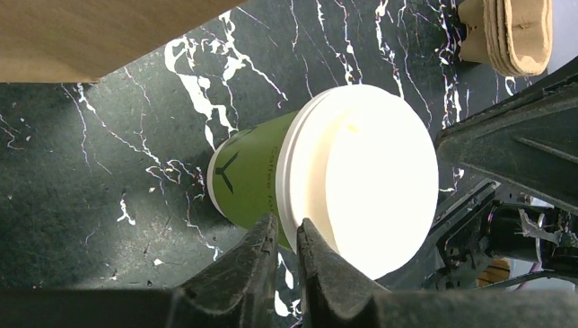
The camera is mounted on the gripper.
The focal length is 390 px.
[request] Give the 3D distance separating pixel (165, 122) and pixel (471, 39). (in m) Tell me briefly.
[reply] Straight-line distance, pixel (165, 122) to pixel (471, 39): 0.34 meters.
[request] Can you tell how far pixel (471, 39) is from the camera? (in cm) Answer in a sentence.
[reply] Measured from the camera, pixel (471, 39) is 41 centimeters away.
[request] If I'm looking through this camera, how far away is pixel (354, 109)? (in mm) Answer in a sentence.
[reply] Pixel (354, 109) lies at roughly 158 millimeters from the camera.
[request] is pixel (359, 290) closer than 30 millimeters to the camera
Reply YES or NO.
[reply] NO
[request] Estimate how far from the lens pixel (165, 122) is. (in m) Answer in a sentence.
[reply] From where the picture was taken, pixel (165, 122) is about 0.23 meters away.
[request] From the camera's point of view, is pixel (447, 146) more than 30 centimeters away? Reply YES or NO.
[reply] NO
